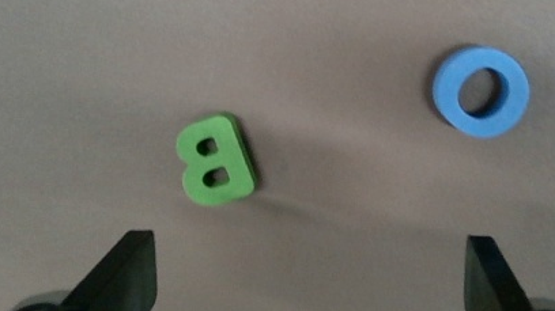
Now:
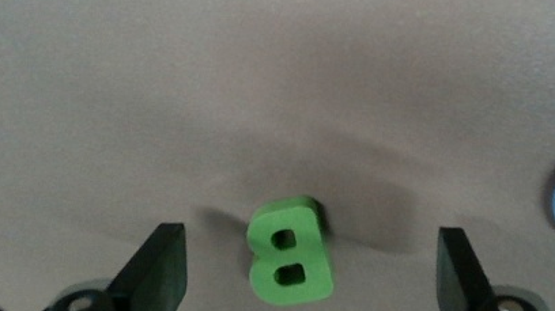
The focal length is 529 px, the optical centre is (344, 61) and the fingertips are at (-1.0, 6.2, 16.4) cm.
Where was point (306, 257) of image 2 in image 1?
[228, 160]
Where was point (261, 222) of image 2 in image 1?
[186, 134]
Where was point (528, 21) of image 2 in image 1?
out of view
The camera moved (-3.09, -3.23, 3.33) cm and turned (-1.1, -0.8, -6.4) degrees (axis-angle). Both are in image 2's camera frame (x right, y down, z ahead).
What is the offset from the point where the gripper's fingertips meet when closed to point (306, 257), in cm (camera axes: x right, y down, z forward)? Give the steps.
Same point in image 1: (228, 160)
Lens distortion: small
Without the rotation = (228, 160) rotated by (1.1, 0.8, 6.4) degrees = (226, 136)
Disparity in y = 136 − 257 = -121 px
Pixels from centre = 136 − 61 = 75 px
Depth = (focal length × move down − pixels from centre × move ahead) / disparity = (529 × (-3.23) − 75 × 3.33) / (-121) = (-1708.67 − 249.75) / (-121) = -1958.42 / (-121) = 16.2 cm
Right of the camera = (x − centre x) × depth / focal length = (306 − 344) × 16.2 / 529 = -1.2 cm
Down from the camera = (y − centre y) × depth / focal length = (257 − 61) × 16.2 / 529 = 6.0 cm
Offset = (right, down, depth) − fingertips = (-1.2, 6.0, 16.2) − (-1.0, 6.2, 16.4) = (-0.2, -0.2, -0.2) cm
Between the fingers? yes
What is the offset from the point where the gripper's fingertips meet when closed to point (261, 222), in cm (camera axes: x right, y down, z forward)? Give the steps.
Same point in image 1: (186, 134)
Lens distortion: small
Without the rotation = (186, 134) rotated by (1.1, 0.8, 6.4) degrees = (188, 106)
Disparity in y = 106 − 222 = -116 px
Pixels from centre = 106 − 61 = 45 px
Depth = (focal length × move down − pixels from centre × move ahead) / disparity = (529 × (-3.23) − 45 × 3.33) / (-116) = (-1708.67 − 149.85) / (-116) = -1858.52 / (-116) = 16.0 cm
Right of the camera = (x − centre x) × depth / focal length = (261 − 344) × 16.0 / 529 = -2.5 cm
Down from the camera = (y − centre y) × depth / focal length = (222 − 61) × 16.0 / 529 = 4.9 cm
Offset = (right, down, depth) − fingertips = (-2.5, 4.9, 16.0) − (-1.0, 6.2, 16.4) = (-1.5, -1.3, -0.4) cm
Between the fingers? maybe
